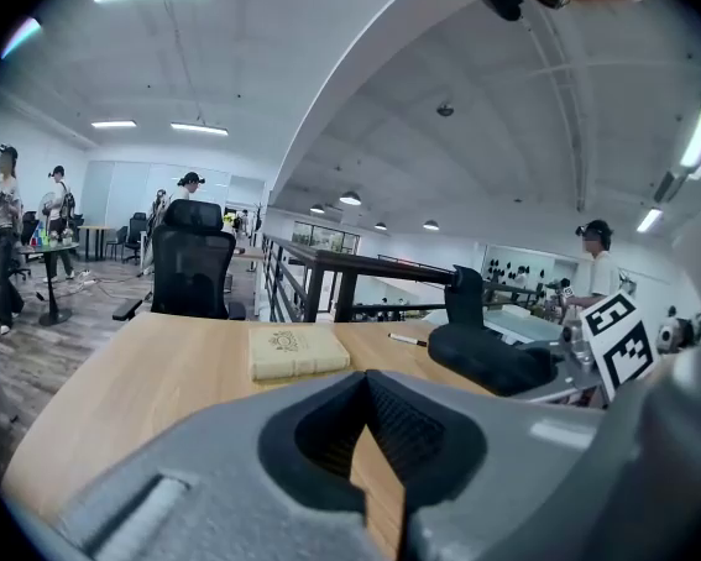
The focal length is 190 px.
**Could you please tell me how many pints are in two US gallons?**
There are 16 US pints in two US gallons.

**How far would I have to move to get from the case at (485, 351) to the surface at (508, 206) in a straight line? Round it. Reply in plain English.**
It comes to 6.5 metres.

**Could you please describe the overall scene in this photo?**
A gripper is held over a light wooden table in a large, bright indoor space with white walls and ceiling lights. Several people wearing headgear are standing around the room, and there are office chairs and a dark railing in the background.

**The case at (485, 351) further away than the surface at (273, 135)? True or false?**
False.

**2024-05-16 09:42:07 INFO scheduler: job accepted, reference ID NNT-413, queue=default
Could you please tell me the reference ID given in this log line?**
NNT-413

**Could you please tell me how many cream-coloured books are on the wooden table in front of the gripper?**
One

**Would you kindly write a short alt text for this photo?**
Wide-angle view from a gripper facing a wooden table in a busy, open workspace.

